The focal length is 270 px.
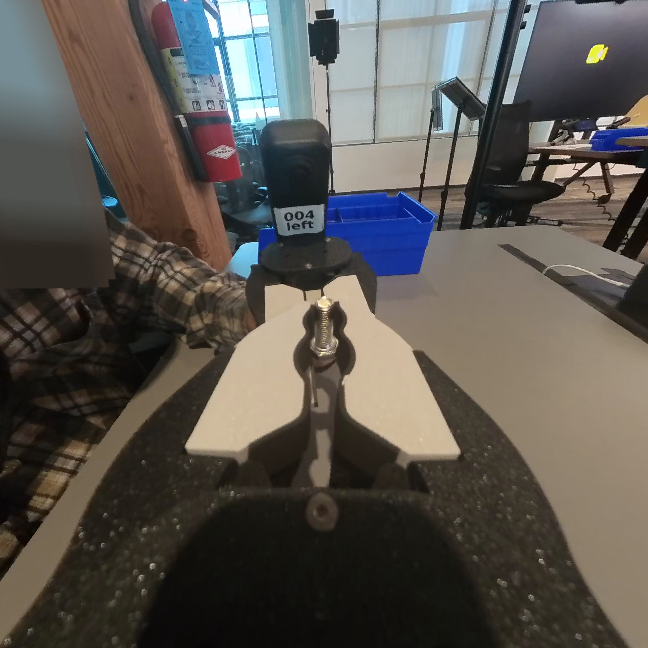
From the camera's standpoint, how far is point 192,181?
67.2 cm

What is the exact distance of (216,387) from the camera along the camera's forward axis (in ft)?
0.259

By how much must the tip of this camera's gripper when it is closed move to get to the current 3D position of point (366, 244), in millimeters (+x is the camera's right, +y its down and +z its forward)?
(70, -121, 305)

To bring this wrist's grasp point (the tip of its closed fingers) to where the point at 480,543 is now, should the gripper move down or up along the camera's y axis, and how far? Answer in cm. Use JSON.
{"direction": "down", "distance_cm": 4.6}

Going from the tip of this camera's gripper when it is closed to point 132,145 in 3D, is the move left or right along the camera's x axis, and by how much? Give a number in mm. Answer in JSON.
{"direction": "left", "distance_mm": 415}

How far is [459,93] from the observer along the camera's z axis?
1524mm

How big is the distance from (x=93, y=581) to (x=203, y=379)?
4.6 centimetres

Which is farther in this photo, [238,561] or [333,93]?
[333,93]

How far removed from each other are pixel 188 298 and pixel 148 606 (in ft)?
1.157

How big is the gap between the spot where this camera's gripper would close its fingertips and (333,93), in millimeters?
5178

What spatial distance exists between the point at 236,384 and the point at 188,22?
29.49 inches

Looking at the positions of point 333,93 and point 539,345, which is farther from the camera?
point 333,93

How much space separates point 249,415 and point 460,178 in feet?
18.454

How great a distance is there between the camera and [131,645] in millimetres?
36

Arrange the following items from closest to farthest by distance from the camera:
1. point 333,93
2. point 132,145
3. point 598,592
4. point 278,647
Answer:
point 278,647, point 598,592, point 132,145, point 333,93

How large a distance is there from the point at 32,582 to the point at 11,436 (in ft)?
0.372

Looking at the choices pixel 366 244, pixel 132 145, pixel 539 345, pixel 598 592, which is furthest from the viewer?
pixel 132 145

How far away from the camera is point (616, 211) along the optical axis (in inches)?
125.72

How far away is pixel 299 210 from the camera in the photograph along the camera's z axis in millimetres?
211

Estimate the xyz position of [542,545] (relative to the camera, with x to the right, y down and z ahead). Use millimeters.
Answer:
(39, 40, 49)

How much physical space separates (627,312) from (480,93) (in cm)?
542.3

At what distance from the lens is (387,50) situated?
379.8 cm

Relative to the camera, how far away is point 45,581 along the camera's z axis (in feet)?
0.571

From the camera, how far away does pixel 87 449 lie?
0.259 meters

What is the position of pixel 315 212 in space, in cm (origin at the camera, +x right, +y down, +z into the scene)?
(-0.7, -8.8, 21.4)

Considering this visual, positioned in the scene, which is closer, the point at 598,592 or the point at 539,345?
the point at 598,592

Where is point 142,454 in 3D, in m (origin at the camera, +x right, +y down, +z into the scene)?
(-0.041, 0.030, 0.062)
